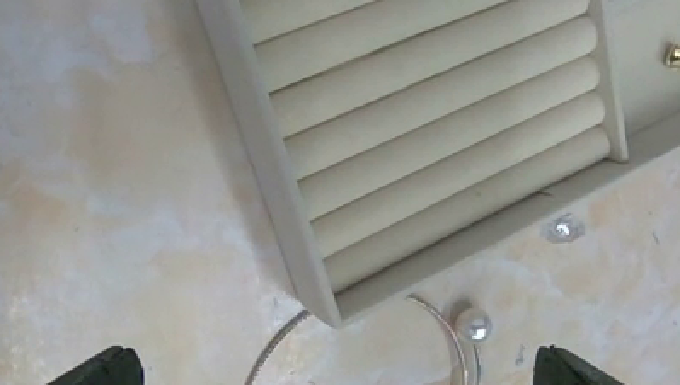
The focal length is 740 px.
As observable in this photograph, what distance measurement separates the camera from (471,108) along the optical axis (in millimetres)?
274

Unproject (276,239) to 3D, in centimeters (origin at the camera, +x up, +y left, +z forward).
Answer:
(-1.7, 2.3, 26.6)

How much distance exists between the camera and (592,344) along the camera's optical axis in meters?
0.35

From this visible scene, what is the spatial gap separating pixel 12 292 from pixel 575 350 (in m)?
0.25

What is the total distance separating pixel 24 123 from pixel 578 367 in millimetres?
174

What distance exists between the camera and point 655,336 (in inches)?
14.72

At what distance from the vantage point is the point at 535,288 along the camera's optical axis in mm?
329

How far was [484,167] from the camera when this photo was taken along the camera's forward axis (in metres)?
0.28

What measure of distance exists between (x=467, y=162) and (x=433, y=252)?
36 millimetres

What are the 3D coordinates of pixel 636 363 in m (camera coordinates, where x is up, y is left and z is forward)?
(-0.088, -0.153, 0.372)

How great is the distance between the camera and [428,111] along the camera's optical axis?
26.5cm

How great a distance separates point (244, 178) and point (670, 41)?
0.20 m

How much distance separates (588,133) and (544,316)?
87mm

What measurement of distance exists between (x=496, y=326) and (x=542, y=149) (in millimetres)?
83

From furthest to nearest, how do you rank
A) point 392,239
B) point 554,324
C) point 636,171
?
point 554,324 > point 636,171 > point 392,239

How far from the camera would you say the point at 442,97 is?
0.875 feet

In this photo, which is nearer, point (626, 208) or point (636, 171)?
point (636, 171)

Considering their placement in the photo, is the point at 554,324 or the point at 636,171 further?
the point at 554,324

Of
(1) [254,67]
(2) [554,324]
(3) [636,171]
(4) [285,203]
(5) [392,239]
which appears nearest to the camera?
(1) [254,67]

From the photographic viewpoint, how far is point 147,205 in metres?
0.24

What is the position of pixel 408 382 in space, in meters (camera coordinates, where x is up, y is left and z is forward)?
(-0.081, -0.029, 0.307)

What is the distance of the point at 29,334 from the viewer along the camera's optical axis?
23.4cm
